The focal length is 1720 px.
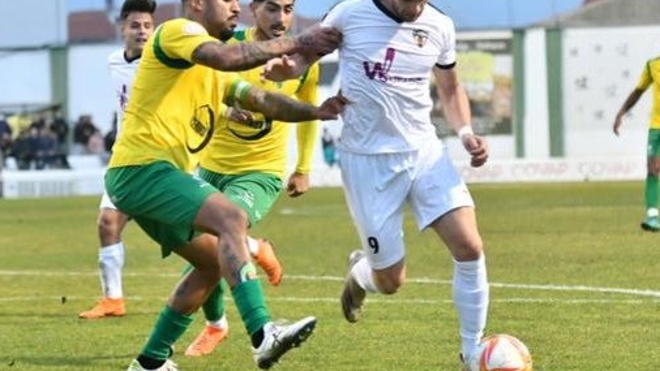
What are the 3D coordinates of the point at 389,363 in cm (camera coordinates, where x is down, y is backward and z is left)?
(107, -1029, -35)

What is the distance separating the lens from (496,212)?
2974cm

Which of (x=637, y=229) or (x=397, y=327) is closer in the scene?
(x=397, y=327)

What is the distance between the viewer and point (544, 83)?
55.6m

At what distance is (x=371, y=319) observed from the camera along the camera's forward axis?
12.8m

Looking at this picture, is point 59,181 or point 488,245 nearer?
point 488,245

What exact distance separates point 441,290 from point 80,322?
3.46m

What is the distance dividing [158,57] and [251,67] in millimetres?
622

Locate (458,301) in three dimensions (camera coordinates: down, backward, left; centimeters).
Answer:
(63, -943, -70)

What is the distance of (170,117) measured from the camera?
30.5ft

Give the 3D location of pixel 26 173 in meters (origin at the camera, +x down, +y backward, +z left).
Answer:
(-0.33, -48.78, 8.59)

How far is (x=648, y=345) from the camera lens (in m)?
10.8

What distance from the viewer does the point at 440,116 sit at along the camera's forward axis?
170ft

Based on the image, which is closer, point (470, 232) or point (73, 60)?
point (470, 232)

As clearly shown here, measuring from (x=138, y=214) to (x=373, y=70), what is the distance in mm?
1539

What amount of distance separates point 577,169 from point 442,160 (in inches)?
1586

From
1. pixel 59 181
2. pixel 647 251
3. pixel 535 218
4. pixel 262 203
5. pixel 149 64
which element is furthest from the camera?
pixel 59 181

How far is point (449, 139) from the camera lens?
5178cm

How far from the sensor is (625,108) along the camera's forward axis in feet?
71.6

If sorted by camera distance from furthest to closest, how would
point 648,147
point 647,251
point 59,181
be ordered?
point 59,181 > point 648,147 > point 647,251

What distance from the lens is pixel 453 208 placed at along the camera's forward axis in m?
9.37

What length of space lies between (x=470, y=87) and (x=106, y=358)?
4426 centimetres

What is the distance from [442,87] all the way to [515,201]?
24798 millimetres
